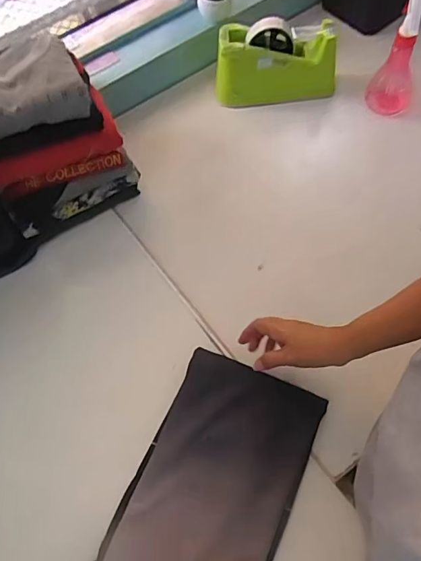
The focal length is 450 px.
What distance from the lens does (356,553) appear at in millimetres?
489

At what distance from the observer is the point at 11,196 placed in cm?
63.3

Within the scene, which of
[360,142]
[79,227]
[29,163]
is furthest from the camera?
[360,142]

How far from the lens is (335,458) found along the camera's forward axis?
0.535 m

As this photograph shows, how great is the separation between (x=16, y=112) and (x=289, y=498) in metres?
0.576

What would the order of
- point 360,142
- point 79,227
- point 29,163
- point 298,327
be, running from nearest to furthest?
point 298,327
point 29,163
point 79,227
point 360,142

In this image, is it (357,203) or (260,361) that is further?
(357,203)

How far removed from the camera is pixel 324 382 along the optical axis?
0.567 metres

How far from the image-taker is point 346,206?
79.0 centimetres

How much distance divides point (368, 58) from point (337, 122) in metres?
0.158

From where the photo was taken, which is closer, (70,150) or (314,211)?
(70,150)

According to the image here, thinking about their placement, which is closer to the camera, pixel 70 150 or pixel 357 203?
pixel 70 150

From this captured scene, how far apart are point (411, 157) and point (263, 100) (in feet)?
0.880

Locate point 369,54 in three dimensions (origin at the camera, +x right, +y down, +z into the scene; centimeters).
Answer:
(28.7, -40.2, 85.8)

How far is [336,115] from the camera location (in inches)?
31.73

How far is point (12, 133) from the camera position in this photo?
0.589m

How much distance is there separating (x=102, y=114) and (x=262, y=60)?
0.942 ft

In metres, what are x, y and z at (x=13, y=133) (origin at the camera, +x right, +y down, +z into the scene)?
(-0.249, -0.183, 0.589)

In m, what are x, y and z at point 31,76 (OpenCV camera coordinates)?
(-0.224, -0.251, 0.590)

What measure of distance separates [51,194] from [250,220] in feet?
1.061

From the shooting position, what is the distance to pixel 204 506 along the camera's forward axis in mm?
486

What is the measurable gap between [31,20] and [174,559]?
2.779ft

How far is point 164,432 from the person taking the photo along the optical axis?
543 millimetres
